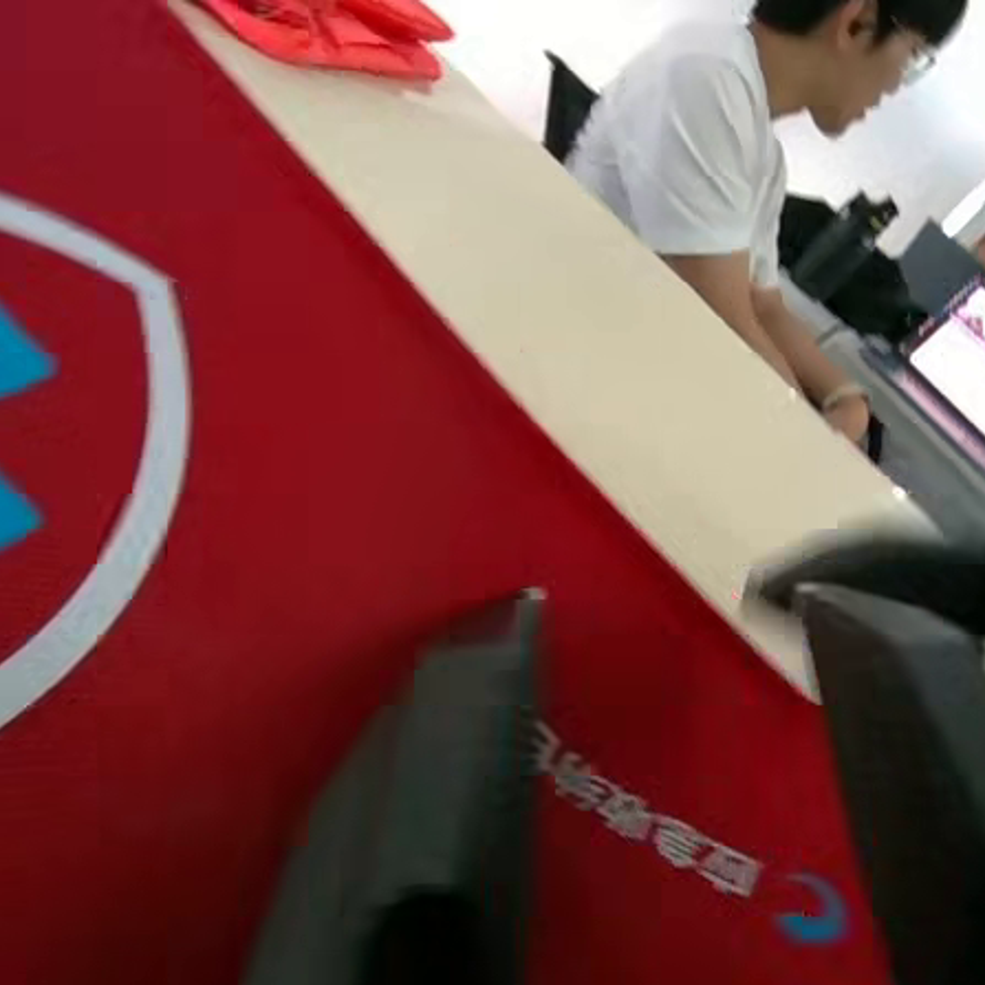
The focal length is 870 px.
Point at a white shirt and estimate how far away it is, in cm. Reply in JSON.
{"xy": [675, 153], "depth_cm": 98.3}
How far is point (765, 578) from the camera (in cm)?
14.0
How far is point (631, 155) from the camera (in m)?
0.98
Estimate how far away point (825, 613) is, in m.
0.10
